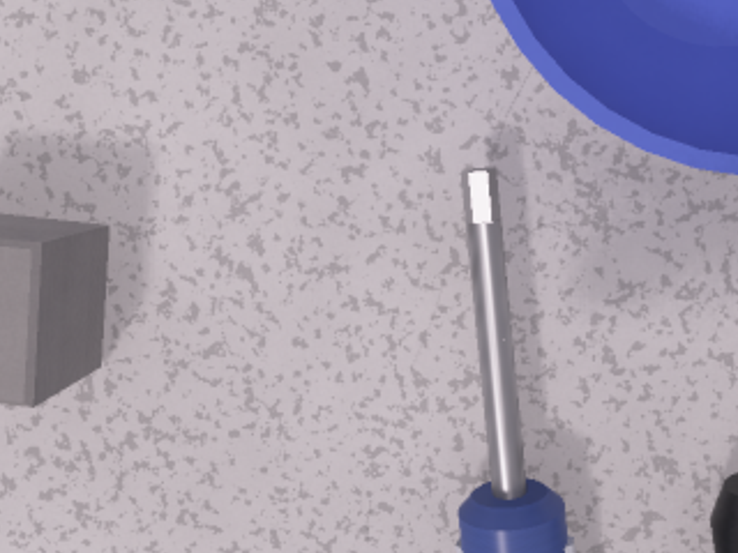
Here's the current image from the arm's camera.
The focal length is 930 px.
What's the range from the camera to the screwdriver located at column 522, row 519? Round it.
18 cm
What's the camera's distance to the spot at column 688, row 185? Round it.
18 cm
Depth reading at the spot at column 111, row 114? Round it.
20 cm
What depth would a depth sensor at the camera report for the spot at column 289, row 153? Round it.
19 cm
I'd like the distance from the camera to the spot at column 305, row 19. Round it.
19 cm
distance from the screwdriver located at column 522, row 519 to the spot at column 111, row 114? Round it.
11 cm
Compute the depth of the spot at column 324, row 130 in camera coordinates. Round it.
19 cm
